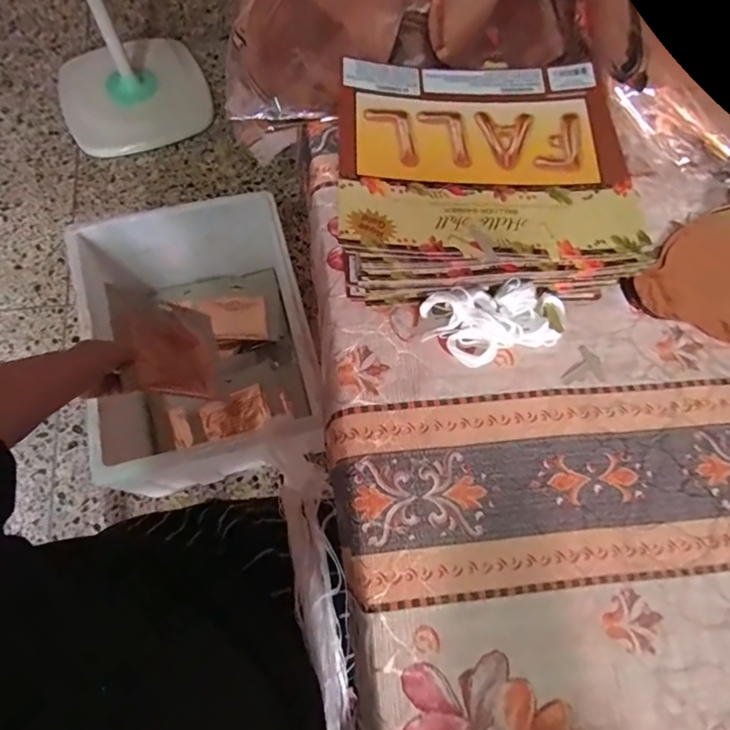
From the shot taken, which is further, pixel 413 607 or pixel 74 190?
pixel 74 190

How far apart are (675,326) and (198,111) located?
4.133 feet

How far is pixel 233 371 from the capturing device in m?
0.98

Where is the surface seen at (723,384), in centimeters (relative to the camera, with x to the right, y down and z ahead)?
(26.5, 1.5, 34.7)

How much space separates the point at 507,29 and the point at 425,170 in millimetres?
161

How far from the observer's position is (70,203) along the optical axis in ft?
3.72

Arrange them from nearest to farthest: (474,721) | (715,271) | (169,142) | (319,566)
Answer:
(474,721) → (715,271) → (319,566) → (169,142)

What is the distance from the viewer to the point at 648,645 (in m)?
0.29

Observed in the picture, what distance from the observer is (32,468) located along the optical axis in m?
0.94

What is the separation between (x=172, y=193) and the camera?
1180 mm

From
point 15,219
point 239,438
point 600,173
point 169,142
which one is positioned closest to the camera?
point 600,173

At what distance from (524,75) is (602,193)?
0.12 m

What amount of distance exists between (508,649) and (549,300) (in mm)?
236

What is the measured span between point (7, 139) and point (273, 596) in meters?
1.32

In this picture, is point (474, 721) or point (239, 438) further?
point (239, 438)

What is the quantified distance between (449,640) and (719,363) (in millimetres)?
281

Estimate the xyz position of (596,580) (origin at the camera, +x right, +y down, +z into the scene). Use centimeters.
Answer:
(14.7, 13.7, 29.9)

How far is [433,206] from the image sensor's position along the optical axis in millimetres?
317

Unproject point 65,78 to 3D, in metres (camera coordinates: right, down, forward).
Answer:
(-0.768, -0.734, 1.205)

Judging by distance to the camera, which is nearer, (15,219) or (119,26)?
(15,219)

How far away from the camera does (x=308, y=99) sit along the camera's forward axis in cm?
38.9

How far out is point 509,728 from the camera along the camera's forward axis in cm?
27.1

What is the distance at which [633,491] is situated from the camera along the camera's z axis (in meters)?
0.32
